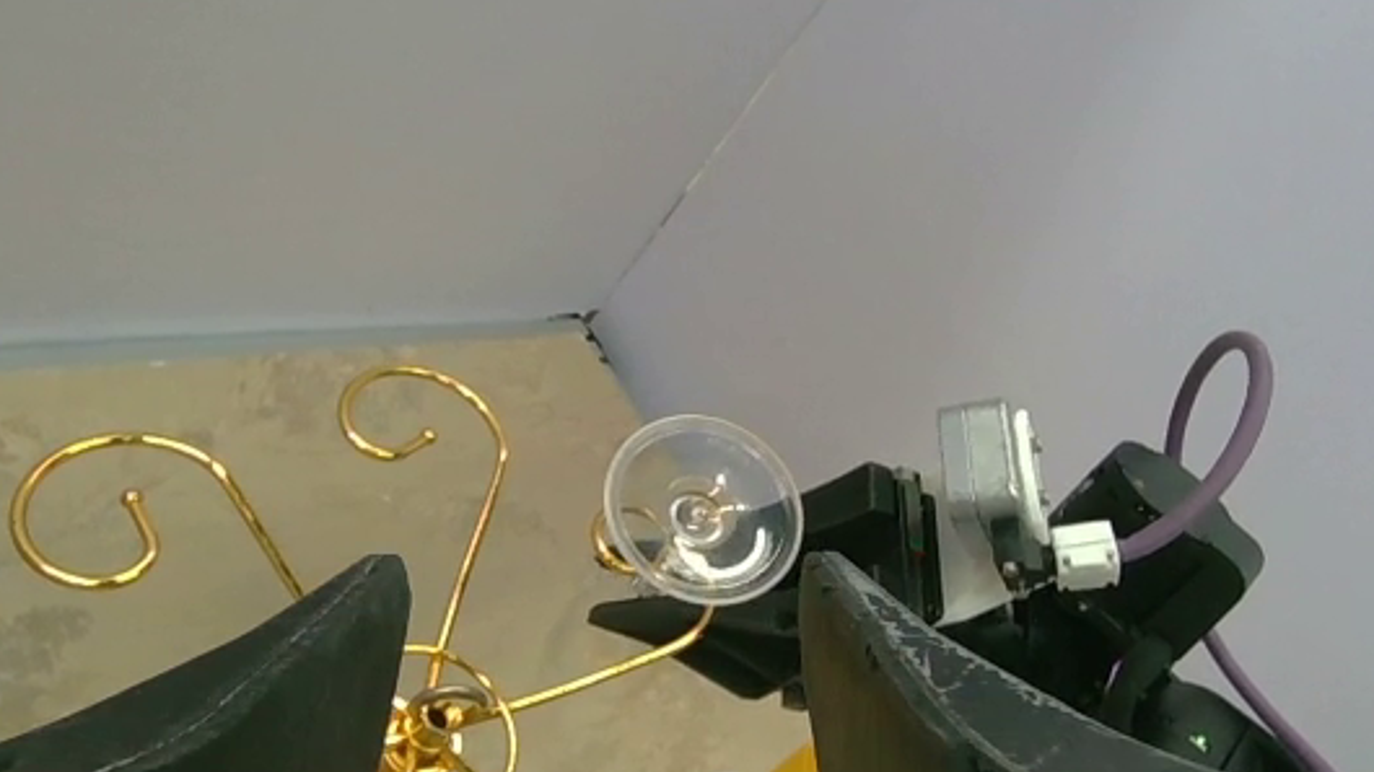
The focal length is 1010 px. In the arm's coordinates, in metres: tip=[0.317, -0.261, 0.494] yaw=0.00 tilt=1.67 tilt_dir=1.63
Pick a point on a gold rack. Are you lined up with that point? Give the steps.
Gold rack: at (429, 721)
Where the gripper would land, going straight down: below the image
Error right in the image: about 0.023 m
Error up in the image: about 0.062 m
Image right, in the arm's axes = (cos(yaw), sin(yaw)) = (cos(0.00), sin(0.00)) = (1.000, 0.000)
Image up, in the arm's axes = (-sin(yaw), cos(yaw)) = (0.000, 1.000)
Move = error right * image right + error up * image up = 0.023 * (1.000, 0.000) + 0.062 * (0.000, 1.000) = (0.023, 0.062) m
Target = tip + move = (0.317, -0.261) + (0.023, 0.062) = (0.340, -0.199) m
Distance to move = sqrt(0.023^2 + 0.062^2) = 0.066 m
Lined up (within 0.02 m)? 0.066 >= 0.02, so no
